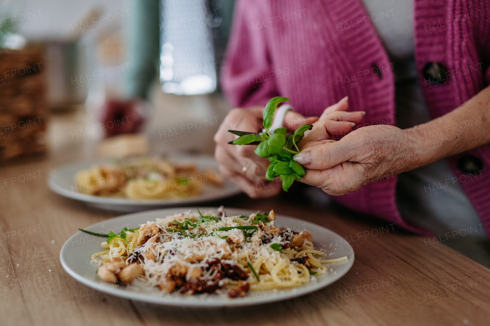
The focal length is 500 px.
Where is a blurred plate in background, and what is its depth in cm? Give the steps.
Location: (125, 205)
Edges: (49, 185), (236, 185)
Size in the image = 236 - 49 = 187 px
Physical size ≈ 27.2 cm
Distance from the camera = focal length × physical size / size in the image = 500 × 27.2 / 187 = 72.7 cm
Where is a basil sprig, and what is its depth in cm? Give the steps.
Location: (276, 146)
Edges: (265, 105), (292, 183)
Size in the image = √((292 - 265)² + (183 - 105)²) = 83 px
Physical size ≈ 7.7 cm
Distance from the camera = focal length × physical size / size in the image = 500 × 7.7 / 83 = 46.4 cm
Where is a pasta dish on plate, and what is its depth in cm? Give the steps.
Location: (211, 255)
Edges: (92, 255), (347, 257)
Size in the image = √((347 - 92)² + (257 - 255)²) = 255 px
Physical size ≈ 23.2 cm
Distance from the camera = focal length × physical size / size in the image = 500 × 23.2 / 255 = 45.5 cm
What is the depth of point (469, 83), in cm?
57.3
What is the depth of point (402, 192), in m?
0.703
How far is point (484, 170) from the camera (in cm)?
58.8
